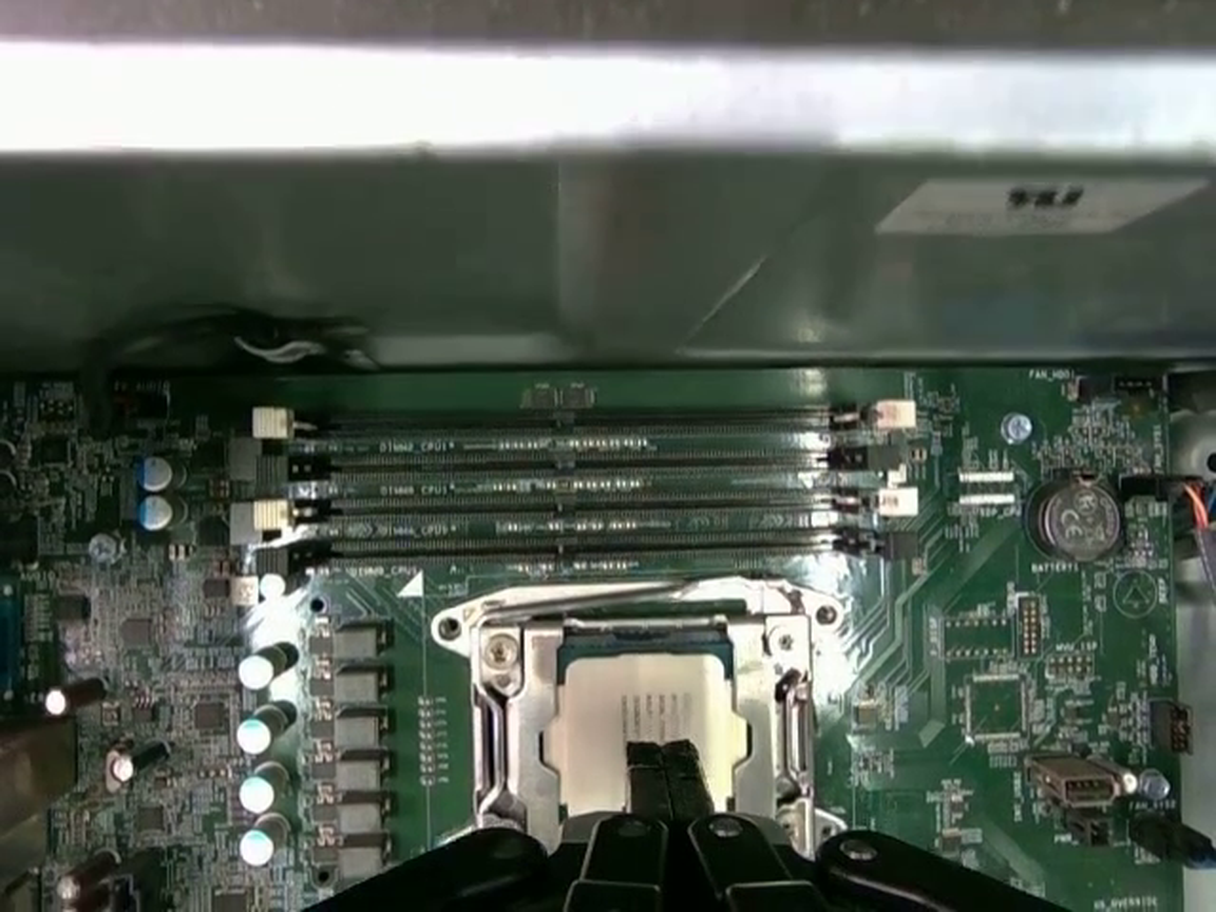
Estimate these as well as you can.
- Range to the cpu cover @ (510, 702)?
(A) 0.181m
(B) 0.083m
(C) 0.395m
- (A) 0.181m
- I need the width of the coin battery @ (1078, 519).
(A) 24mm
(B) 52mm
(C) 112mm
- (A) 24mm
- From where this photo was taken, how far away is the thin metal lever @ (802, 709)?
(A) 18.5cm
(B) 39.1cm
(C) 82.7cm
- (A) 18.5cm
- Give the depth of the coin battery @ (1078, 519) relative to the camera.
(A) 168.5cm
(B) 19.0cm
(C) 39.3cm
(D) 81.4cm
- (B) 19.0cm
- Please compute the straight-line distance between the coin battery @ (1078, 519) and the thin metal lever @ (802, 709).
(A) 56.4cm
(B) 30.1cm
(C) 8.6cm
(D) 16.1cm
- (C) 8.6cm
